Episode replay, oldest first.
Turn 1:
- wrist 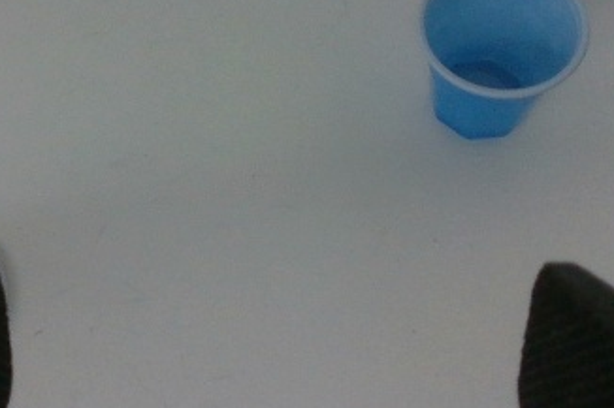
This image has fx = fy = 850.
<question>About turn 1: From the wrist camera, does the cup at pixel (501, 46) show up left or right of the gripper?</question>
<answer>right</answer>
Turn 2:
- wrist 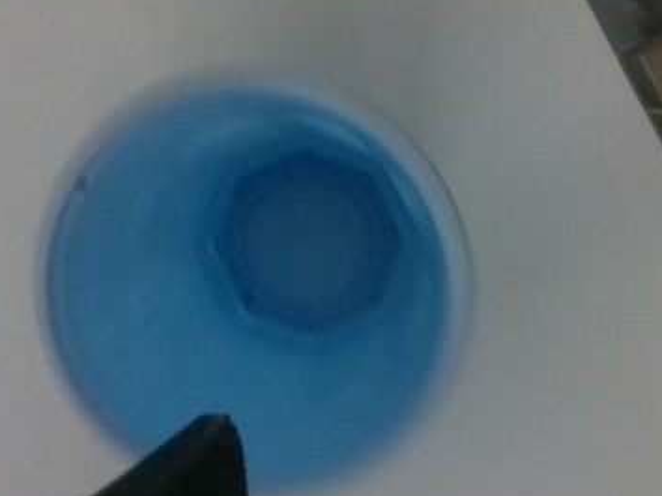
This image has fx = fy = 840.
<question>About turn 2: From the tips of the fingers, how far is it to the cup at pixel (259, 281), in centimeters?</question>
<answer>11.2 centimeters</answer>
